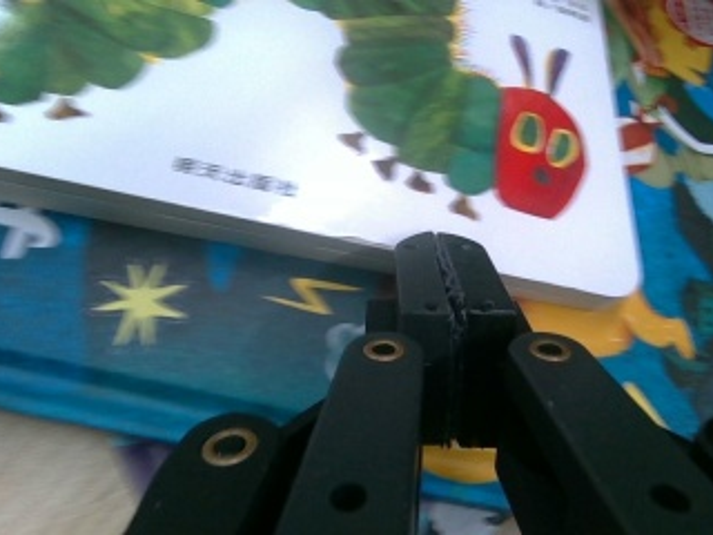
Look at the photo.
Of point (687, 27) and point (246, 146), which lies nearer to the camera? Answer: point (246, 146)
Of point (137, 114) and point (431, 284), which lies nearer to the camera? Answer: point (431, 284)
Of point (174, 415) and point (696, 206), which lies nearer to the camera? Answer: point (174, 415)
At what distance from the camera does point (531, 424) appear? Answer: 6.2 centimeters
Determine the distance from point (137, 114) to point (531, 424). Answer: 9.9 centimeters
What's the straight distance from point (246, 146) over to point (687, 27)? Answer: 18.7 centimeters
